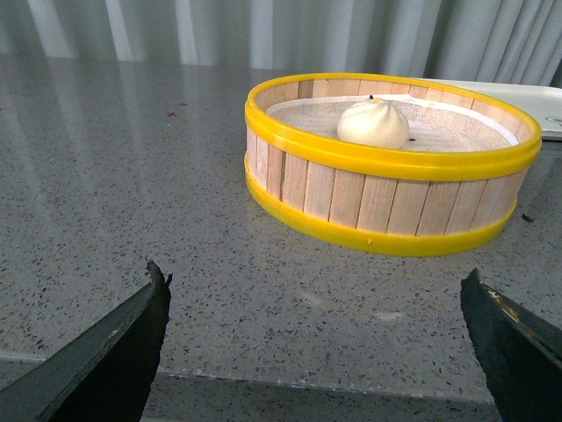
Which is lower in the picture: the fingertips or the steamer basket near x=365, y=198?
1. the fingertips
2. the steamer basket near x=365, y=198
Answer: 1
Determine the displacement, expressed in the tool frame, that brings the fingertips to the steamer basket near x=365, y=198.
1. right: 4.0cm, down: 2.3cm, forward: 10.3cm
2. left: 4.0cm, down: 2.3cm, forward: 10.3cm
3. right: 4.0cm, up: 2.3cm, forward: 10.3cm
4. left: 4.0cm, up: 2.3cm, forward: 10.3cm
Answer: 1
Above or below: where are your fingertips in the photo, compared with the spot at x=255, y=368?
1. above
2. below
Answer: 1
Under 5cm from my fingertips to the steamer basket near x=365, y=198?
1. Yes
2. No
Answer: 2
